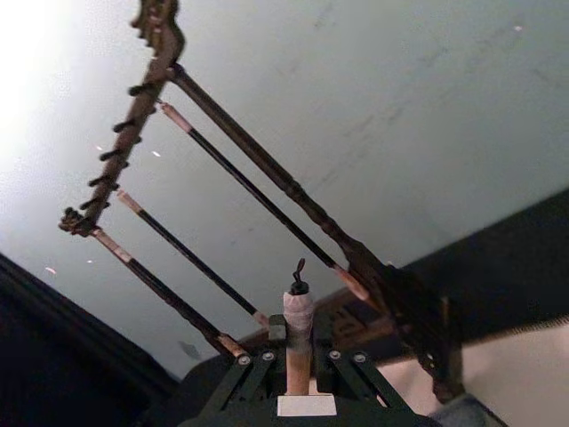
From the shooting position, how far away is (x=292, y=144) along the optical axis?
43.5 centimetres

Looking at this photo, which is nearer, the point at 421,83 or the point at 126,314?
the point at 421,83

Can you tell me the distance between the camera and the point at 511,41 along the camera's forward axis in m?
0.30

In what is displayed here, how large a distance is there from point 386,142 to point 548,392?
262 millimetres

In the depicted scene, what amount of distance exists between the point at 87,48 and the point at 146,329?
2.294 ft

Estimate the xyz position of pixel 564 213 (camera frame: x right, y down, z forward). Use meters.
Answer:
(0.261, -0.001, 0.320)

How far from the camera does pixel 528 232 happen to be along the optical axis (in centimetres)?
33.9

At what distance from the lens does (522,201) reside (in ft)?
1.21

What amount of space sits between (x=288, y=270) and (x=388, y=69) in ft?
1.13

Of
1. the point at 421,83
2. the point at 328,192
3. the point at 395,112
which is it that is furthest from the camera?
the point at 328,192

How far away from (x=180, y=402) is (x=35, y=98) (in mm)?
695

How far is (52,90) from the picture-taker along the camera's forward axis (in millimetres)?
537

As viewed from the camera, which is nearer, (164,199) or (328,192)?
(328,192)

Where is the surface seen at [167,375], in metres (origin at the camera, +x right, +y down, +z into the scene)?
(-0.337, 0.474, 1.018)

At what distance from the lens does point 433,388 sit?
269 mm

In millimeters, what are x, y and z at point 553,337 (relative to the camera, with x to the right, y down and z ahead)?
(191, 87, 245)

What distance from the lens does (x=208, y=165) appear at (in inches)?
19.98

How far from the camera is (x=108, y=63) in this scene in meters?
0.47

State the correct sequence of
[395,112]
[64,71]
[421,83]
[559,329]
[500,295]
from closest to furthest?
[559,329] < [500,295] < [421,83] < [395,112] < [64,71]

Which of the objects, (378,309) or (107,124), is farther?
(107,124)

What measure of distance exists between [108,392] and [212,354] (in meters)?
0.34

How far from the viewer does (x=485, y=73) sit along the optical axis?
0.32 meters

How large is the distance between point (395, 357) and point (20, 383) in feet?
3.12
